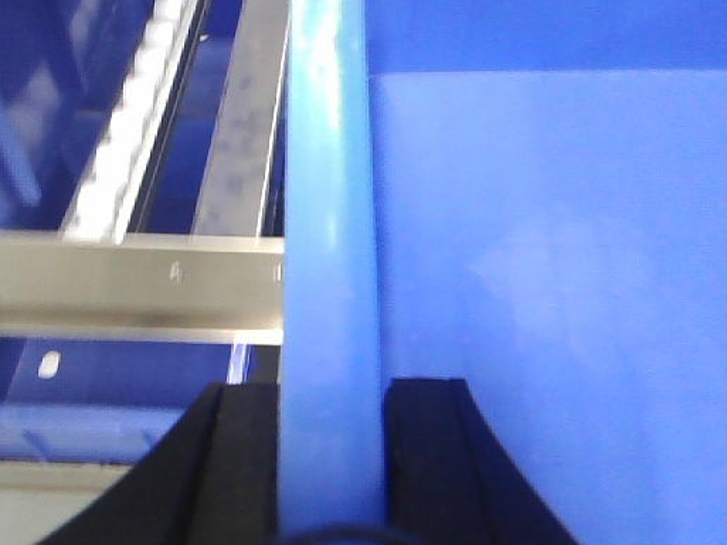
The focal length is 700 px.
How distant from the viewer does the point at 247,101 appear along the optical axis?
1.423 ft

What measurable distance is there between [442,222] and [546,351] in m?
0.064

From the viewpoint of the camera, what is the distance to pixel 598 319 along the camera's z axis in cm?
28.2

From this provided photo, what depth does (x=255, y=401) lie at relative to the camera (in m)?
0.102

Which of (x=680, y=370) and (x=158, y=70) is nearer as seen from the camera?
(x=680, y=370)

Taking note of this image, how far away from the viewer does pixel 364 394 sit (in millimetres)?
98

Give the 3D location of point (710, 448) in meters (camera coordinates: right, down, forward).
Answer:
(0.125, 0.063, 0.271)

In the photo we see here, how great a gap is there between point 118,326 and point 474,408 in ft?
1.279

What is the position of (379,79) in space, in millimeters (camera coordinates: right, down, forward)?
(7, -90, 327)

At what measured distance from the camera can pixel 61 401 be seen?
901 millimetres

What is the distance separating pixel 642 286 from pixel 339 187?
215mm

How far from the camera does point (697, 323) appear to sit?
288mm

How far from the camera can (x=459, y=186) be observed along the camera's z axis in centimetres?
29.4

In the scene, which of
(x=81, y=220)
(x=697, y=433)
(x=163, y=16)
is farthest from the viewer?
(x=163, y=16)

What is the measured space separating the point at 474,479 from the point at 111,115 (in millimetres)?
433

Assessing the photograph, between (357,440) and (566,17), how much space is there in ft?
0.839

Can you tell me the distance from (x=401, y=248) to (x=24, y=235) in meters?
0.239

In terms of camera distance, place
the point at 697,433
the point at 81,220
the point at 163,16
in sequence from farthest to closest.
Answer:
1. the point at 163,16
2. the point at 81,220
3. the point at 697,433

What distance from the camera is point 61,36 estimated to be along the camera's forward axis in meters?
0.453

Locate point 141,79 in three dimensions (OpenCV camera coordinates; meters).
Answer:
(-0.157, -0.136, 0.486)

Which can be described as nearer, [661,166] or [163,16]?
[661,166]

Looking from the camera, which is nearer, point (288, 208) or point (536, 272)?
point (288, 208)

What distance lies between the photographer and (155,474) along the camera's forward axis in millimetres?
84
